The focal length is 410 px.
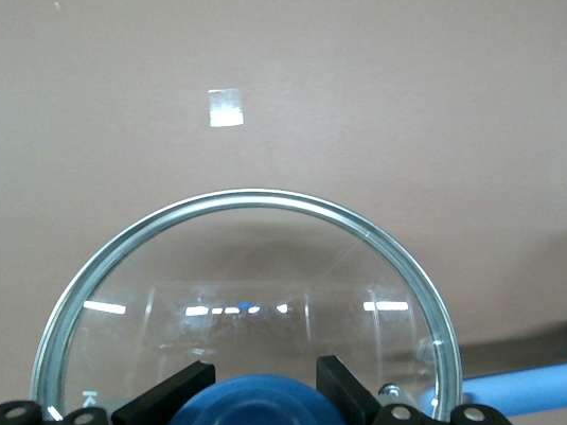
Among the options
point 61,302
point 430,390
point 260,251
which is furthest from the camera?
point 260,251

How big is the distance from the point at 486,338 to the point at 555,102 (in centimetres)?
21.1

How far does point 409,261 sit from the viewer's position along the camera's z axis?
0.538 ft

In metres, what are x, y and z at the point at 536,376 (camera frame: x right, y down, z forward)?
(0.167, 0.109, 0.265)

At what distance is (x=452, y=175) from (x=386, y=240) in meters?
0.211

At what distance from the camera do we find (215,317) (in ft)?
1.209

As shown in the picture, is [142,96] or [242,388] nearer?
[242,388]

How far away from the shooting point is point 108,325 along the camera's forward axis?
32.6cm

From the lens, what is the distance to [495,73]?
1.104ft

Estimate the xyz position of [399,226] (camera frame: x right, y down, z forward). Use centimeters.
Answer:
(9.8, 1.2, 34.8)

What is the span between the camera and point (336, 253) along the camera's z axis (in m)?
0.336

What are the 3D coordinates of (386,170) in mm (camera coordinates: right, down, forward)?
(87, -36, 344)

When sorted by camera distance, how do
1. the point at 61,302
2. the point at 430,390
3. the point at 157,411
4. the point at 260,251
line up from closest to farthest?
the point at 157,411
the point at 61,302
the point at 430,390
the point at 260,251

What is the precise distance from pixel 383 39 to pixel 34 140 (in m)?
0.301

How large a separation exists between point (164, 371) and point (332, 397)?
21.5cm

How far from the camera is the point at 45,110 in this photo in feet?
1.123

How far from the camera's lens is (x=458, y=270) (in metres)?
0.350

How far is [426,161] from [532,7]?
0.500ft

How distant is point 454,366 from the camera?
165 millimetres

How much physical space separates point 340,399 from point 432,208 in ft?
0.839

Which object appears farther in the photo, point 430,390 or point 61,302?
point 430,390

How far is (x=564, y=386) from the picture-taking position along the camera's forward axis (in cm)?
26.3
